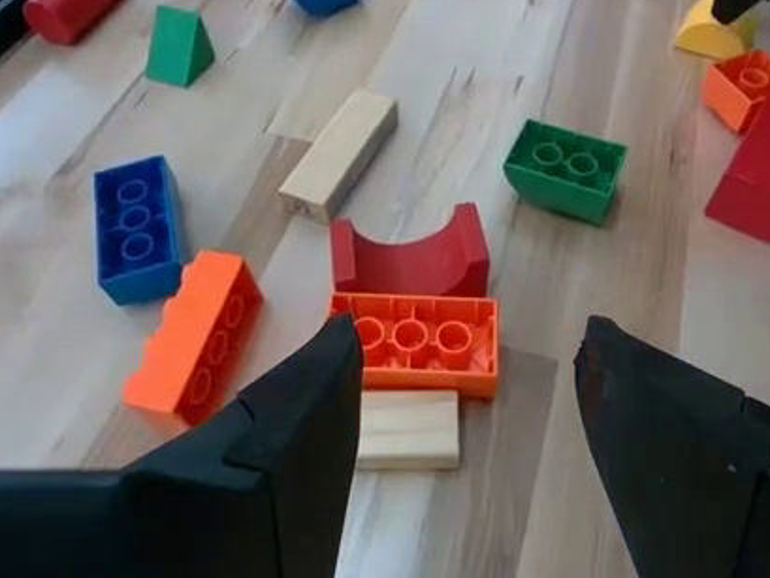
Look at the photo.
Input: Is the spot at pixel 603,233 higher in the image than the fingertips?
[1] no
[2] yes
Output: 2
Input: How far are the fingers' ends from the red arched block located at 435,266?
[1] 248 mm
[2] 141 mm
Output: 2
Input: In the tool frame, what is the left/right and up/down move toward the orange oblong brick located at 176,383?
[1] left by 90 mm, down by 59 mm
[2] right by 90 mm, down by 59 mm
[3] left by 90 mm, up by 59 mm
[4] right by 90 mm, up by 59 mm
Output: 1
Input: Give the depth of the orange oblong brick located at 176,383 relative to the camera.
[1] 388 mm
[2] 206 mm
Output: 2
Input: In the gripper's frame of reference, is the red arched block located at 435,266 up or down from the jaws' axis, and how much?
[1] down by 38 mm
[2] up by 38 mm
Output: 1
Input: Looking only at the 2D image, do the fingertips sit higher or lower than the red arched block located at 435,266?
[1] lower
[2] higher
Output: 1
